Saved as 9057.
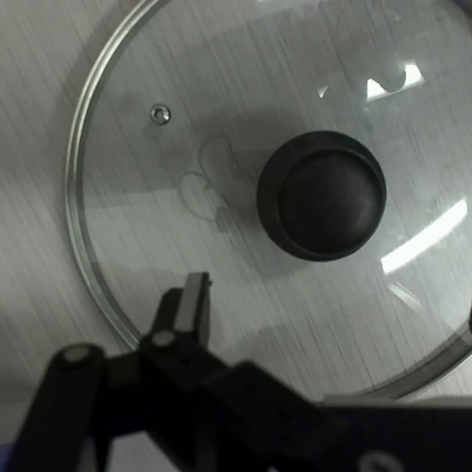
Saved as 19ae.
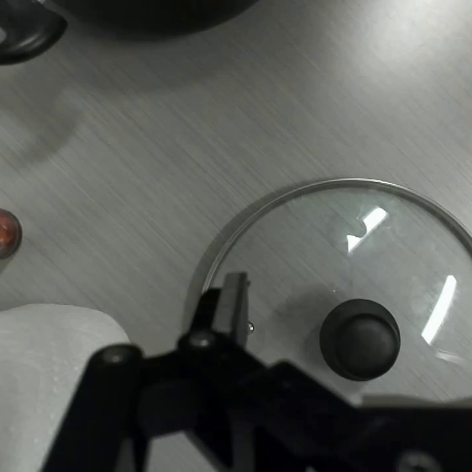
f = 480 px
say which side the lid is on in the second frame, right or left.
right
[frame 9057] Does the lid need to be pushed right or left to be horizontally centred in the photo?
left
